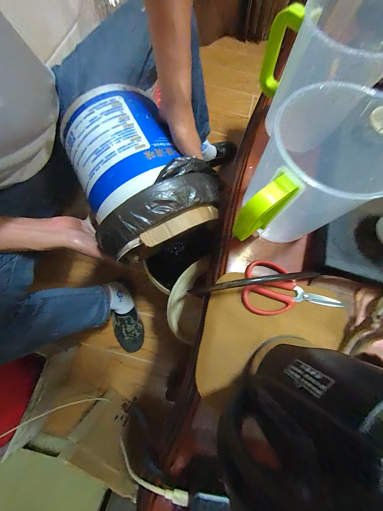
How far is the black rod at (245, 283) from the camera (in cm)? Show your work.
Edge pixels: (187, 292), (316, 272)
Actual span across the view: about 17.6 cm
Span in the image = sqrt((316 - 187)^2 + (292 - 272)^2) = 131 px
Focal length: about 190 px
Depth = focal length * actual span / span in the image = 190 * 17.6 / 131 = 25.5 cm
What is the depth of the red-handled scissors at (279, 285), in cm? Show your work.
Edge pixels: (242, 301), (298, 302)
Actual span across the view: about 8.3 cm
Span in the image = sqrt((298 - 242)^2 + (302 - 301)^2) = 56 px
Depth = focal length * actual span / span in the image = 190 * 8.3 / 56 = 28.2 cm
